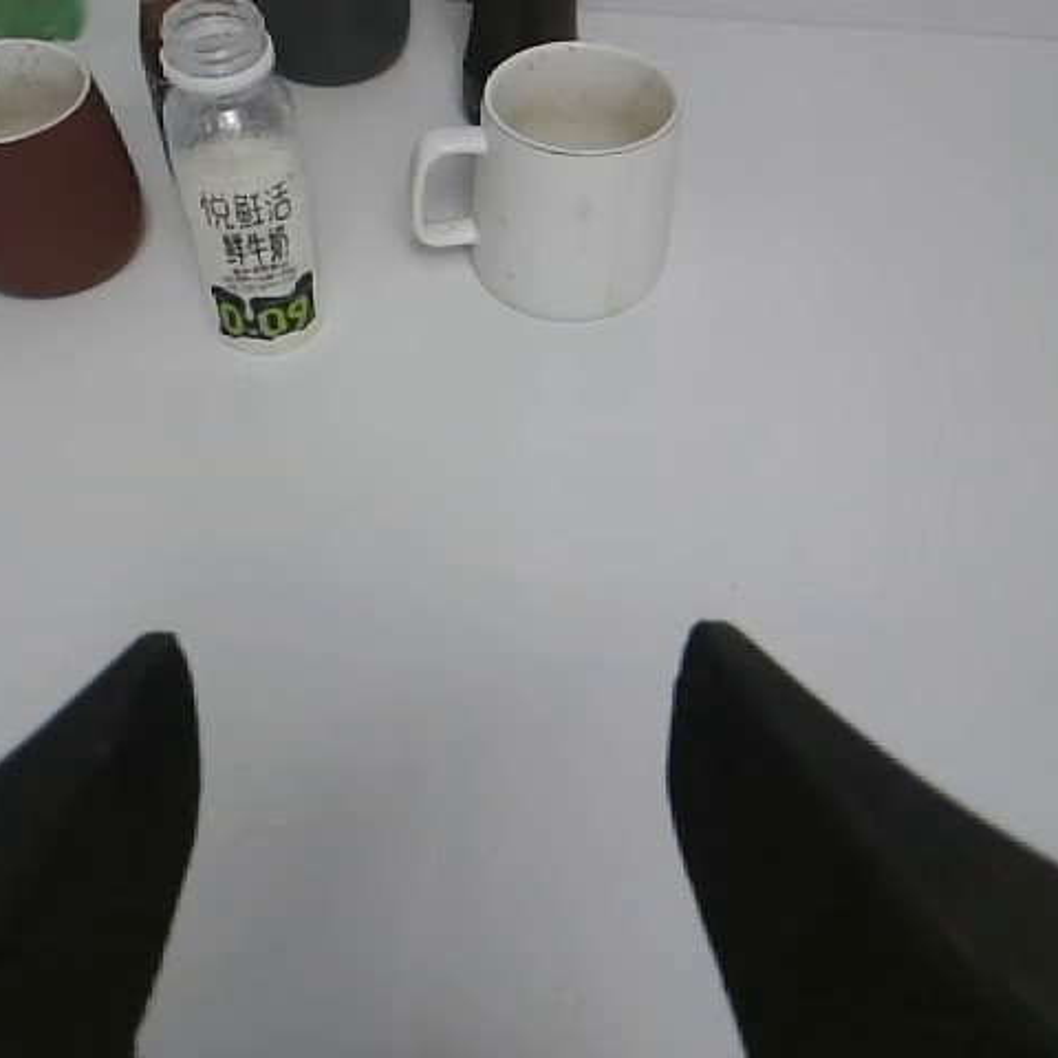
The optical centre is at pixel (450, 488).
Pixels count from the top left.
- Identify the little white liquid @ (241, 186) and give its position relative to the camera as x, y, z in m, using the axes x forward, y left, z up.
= (0.401, 0.077, 0.112)
